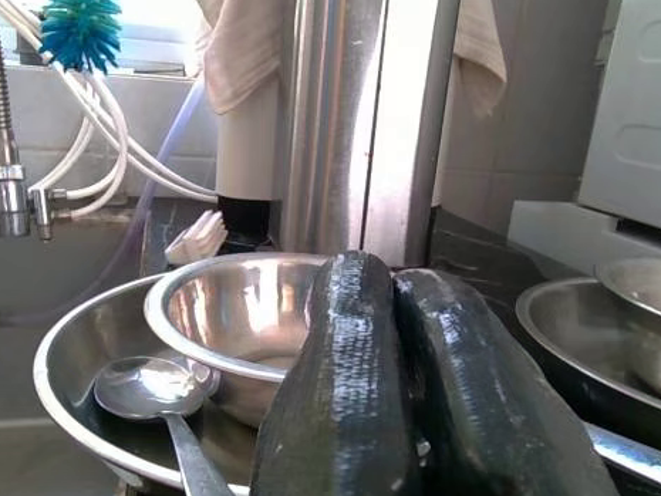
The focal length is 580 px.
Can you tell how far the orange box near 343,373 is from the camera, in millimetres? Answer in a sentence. I can't spot any orange box.
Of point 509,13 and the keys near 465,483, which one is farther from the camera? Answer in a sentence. I don't see any keys in this image.
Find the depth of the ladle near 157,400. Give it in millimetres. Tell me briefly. Around 199 millimetres.
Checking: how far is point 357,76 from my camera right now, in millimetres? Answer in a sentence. It's about 373 millimetres away.
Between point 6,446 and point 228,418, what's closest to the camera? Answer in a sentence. Point 228,418 is closer to the camera.
